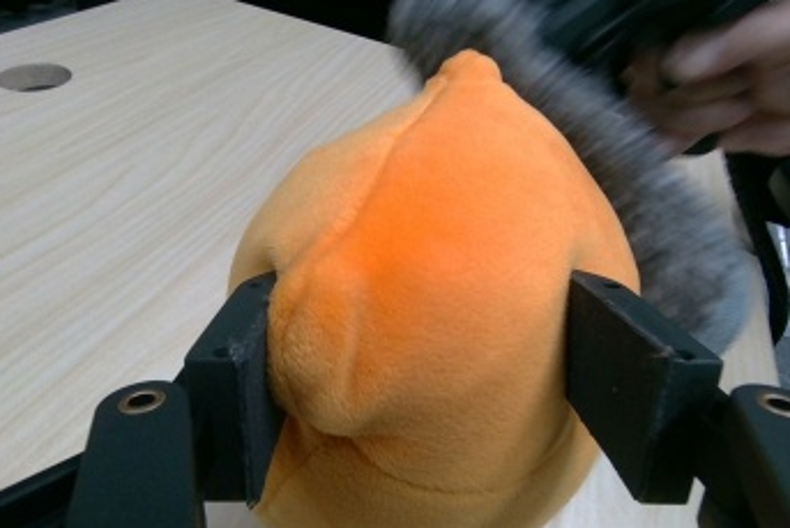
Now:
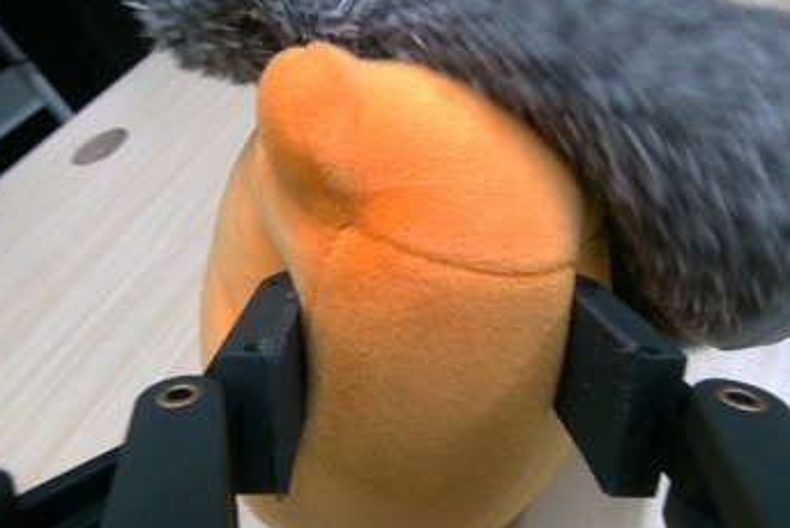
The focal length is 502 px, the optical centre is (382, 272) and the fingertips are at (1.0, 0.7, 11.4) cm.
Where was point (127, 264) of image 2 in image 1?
[60, 212]
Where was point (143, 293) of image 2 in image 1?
[78, 249]
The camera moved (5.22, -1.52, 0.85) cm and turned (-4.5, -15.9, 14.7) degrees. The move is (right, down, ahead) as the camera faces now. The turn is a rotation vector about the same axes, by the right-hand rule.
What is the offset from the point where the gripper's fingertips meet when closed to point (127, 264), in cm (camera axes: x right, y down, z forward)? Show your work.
In image 1: (60, 212)
Lens distortion: small
Corrected for the turn = (60, 212) rotated by (4.5, 15.9, -14.7) degrees = (220, 239)
Shift in x = 220 - 127 = 93 px
Pixels from centre = 220 - 382 = -162 px
Depth = (focal length × move right - pixels from centre × move ahead) / shift = (502 × 5.22 - (-162) × 0.85) / 93 = (2620.44 - (-137.7)) / 93 = 2758.14 / 93 = 29.7 cm
Right of the camera = (x - centre x) × depth / focal length = (127 - 382) × 29.7 / 502 = -15.1 cm
Down from the camera = (y - centre y) × depth / focal length = (264 - 272) × 29.7 / 502 = -0.5 cm
From the fingertips = (right, down, depth) - fingertips = (-15.1, -0.5, 29.7) - (1.0, 0.7, 11.4) = (-16.1, -1.2, 18.3) cm
Is that point where the fingertips would close? no
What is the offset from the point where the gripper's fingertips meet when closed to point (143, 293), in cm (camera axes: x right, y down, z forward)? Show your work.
In image 1: (78, 249)
Lens distortion: small
Corrected for the turn = (78, 249) rotated by (4.5, 15.9, -14.7) degrees = (242, 267)
Shift in x = 242 - 143 = 99 px
Pixels from centre = 242 - 382 = -140 px
Depth = (focal length × move right - pixels from centre × move ahead) / shift = (502 × 5.22 - (-140) × 0.85) / 99 = (2620.44 - (-119)) / 99 = 2739.44 / 99 = 27.7 cm
Right of the camera = (x - centre x) × depth / focal length = (143 - 382) × 27.7 / 502 = -13.2 cm
Down from the camera = (y - centre y) × depth / focal length = (293 - 272) × 27.7 / 502 = 1.2 cm
From the fingertips = (right, down, depth) - fingertips = (-13.2, 1.2, 27.7) - (1.0, 0.7, 11.4) = (-14.2, 0.5, 16.3) cm
Is that point where the fingertips would close? no
